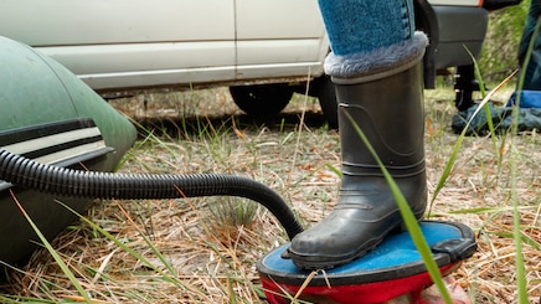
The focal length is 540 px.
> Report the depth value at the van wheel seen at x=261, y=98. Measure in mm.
About 2448 mm
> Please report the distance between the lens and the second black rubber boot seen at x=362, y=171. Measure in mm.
About 793 mm
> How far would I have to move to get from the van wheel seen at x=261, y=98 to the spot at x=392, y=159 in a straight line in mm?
About 1711 mm
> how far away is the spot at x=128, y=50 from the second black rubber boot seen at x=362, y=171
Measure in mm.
About 1002 mm
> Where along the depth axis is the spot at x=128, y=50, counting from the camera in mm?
About 1556 mm
